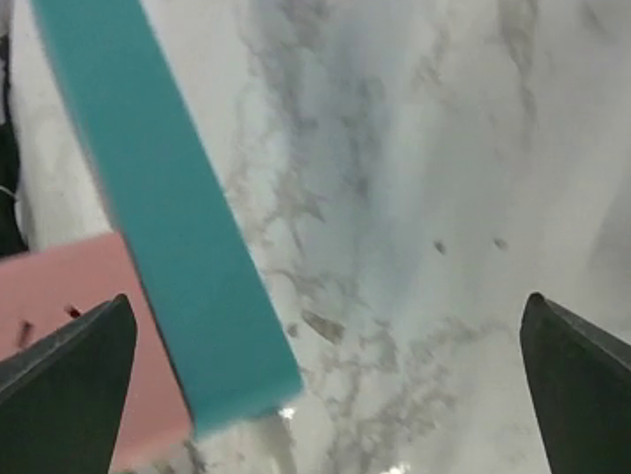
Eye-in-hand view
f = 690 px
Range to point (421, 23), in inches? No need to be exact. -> 8
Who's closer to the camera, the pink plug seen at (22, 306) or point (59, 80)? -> pink plug seen at (22, 306)
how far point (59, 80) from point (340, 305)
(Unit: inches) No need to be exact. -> 5
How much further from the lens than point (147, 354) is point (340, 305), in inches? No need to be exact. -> 3
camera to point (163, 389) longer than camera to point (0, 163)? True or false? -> false
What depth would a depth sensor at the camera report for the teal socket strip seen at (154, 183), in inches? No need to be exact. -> 8
